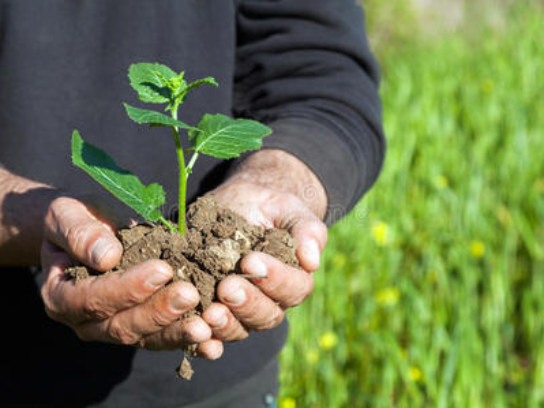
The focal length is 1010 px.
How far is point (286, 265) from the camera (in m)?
0.715
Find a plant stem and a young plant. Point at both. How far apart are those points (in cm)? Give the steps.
Plant stem: at (180, 176), depth ≈ 71.6 cm
Young plant: at (199, 138), depth ≈ 74.1 cm
Difference in the image plane ≈ 3.1 cm
Depth difference = 74.1 - 71.6 = 2.5 cm
Total distance = sqrt(difference in the image plane^2 + depth difference^2) = sqrt(3.1^2 + 2.5^2) = 4.0 cm
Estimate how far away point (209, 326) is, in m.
0.699
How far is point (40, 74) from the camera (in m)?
0.884
